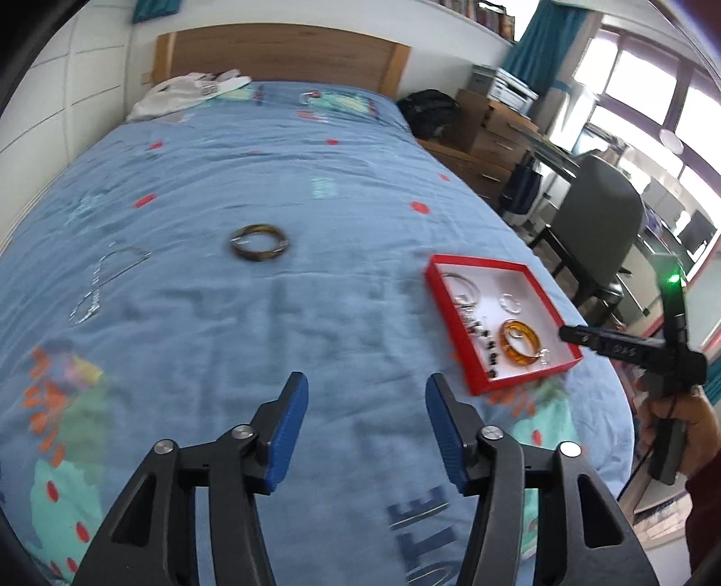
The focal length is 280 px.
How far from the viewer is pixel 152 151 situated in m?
0.49

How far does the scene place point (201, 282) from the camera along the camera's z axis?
0.28m

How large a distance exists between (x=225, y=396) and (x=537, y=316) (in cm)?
46.2

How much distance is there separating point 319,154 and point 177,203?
38.3 centimetres

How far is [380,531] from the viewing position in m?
0.18

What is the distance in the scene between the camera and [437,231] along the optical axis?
1.633ft

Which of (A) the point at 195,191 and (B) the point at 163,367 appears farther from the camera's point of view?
(A) the point at 195,191

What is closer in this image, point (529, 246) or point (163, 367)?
point (163, 367)

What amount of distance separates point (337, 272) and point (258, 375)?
16.7 cm

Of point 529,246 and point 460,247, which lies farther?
point 529,246

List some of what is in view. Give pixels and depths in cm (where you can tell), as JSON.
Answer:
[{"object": "dark bangle", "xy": [260, 242]}, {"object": "blue bedspread", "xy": [315, 189], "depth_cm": 48.8}]

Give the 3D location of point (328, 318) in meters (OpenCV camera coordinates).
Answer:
(-0.041, 0.013, 0.299)

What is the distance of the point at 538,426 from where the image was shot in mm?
270

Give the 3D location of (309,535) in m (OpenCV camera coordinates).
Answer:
(-0.045, 0.183, 0.163)

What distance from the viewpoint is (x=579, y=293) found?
2.933ft

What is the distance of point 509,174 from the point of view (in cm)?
163.8

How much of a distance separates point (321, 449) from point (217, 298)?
193 millimetres

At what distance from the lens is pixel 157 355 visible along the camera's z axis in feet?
0.72
